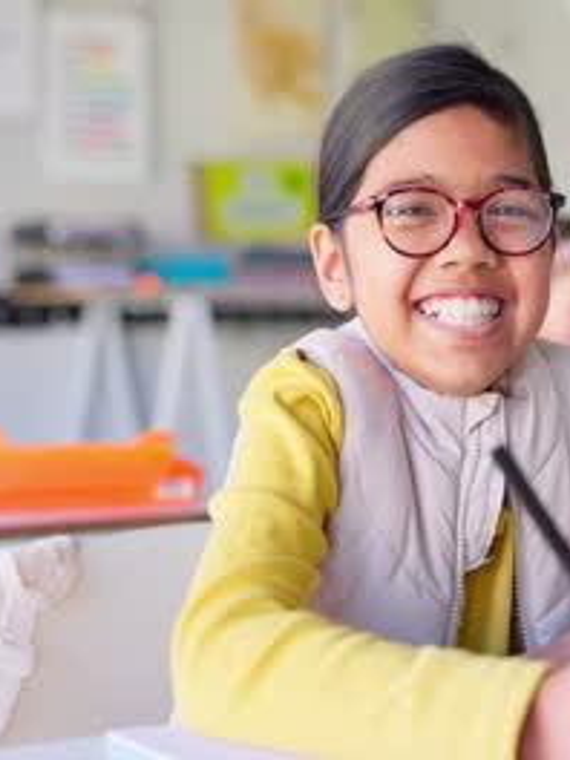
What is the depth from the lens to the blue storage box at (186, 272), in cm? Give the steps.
Edge pixels: (142, 269), (231, 266)
Physical size parallel to the image plane ≈ 30.1 cm
Size in the image = √((231 - 142)² + (269 - 266)²) = 89 px
Focal length ≈ 1300 px
Distance from the camera = focal length × physical size / size in the image = 1300 × 30.1 / 89 = 439.7 cm
